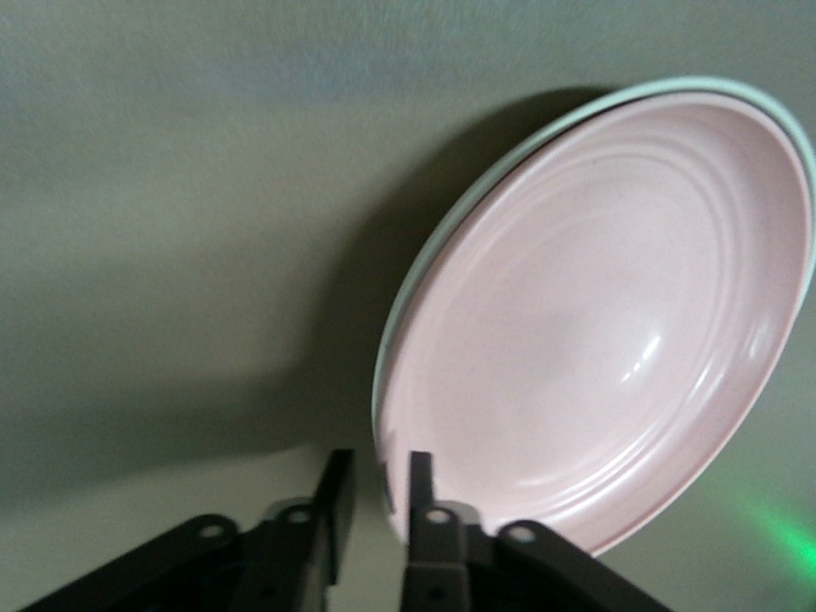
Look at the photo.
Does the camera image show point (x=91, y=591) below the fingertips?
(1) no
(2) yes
(2)
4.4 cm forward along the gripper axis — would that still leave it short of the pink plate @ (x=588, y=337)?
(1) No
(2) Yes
(1)
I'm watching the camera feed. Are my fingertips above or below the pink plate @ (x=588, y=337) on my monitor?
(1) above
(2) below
(2)
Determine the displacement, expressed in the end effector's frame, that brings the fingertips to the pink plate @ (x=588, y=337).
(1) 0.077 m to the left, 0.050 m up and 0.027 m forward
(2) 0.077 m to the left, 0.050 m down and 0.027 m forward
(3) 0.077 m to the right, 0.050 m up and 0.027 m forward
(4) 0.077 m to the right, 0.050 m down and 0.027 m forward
(3)
